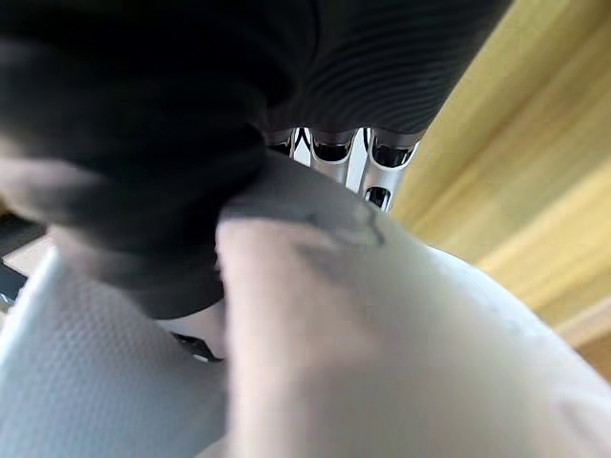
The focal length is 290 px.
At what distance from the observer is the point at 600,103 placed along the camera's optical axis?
6.48 inches

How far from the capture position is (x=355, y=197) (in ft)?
0.212

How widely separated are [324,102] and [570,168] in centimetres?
20.6

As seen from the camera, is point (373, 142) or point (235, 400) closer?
point (235, 400)

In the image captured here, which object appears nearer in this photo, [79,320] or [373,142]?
[79,320]

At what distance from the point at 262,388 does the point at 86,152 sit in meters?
0.040

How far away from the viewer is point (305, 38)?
0.131 ft

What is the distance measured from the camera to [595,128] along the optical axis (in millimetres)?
166

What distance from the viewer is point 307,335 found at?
0.045 metres

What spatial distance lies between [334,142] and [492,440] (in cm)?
7.7

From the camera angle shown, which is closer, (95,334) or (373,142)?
(95,334)

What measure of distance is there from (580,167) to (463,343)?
200 mm

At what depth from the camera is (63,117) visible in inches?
1.31

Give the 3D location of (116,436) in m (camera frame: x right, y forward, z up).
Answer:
(-0.036, 0.057, -0.039)

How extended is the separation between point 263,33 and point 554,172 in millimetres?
229

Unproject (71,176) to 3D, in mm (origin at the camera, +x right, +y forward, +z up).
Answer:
(-29, 37, 8)

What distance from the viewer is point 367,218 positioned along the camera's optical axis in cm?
6.0

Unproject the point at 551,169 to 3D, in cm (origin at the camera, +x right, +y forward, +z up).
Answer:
(16.7, 18.7, 4.7)

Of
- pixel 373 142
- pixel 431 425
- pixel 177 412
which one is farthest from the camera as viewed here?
pixel 373 142

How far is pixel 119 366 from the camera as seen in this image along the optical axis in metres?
0.060

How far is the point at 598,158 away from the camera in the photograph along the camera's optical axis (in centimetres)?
16.4

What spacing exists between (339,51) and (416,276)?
0.042m

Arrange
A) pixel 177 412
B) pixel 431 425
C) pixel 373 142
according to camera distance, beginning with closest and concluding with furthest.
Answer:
pixel 431 425 → pixel 177 412 → pixel 373 142
